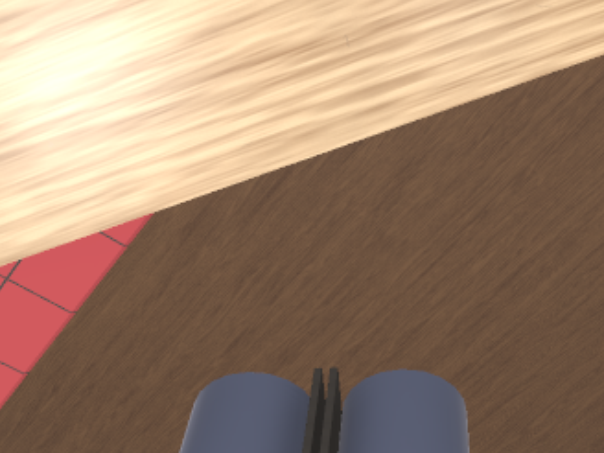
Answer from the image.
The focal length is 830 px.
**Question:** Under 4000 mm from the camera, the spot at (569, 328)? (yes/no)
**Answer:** yes

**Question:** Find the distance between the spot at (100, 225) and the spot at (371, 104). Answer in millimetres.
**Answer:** 143

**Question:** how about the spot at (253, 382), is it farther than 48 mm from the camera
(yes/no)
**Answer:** yes

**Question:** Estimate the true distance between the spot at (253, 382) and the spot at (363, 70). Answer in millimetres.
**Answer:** 271

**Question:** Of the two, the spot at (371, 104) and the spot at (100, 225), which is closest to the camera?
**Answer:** spot at (371, 104)

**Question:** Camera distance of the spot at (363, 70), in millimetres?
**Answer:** 345

